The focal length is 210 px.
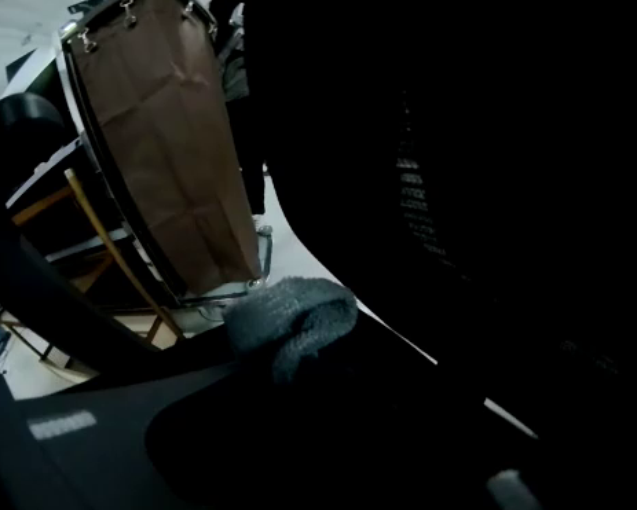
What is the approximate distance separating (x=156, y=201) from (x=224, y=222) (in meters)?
0.203

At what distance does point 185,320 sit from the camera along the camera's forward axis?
2.513ft

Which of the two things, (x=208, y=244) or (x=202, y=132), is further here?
(x=208, y=244)

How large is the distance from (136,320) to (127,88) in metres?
0.747

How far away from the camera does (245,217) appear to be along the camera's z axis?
67.0cm

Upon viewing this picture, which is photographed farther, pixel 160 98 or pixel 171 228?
pixel 171 228

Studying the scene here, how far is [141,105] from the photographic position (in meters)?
0.316

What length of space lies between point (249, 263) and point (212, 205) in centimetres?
22.0

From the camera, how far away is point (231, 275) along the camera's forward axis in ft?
2.196

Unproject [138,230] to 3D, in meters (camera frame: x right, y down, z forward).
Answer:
(-0.506, -0.072, 0.456)

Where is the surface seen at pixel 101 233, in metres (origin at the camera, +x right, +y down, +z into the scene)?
(-0.553, -0.058, 0.362)

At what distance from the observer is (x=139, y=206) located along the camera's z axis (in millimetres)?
425

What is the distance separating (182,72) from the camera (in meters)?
0.312

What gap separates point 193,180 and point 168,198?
0.300ft

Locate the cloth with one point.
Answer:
(288, 318)

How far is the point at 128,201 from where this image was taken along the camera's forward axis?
1.350ft

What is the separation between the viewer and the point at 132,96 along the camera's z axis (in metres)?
0.296

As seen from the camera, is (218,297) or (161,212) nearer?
(161,212)
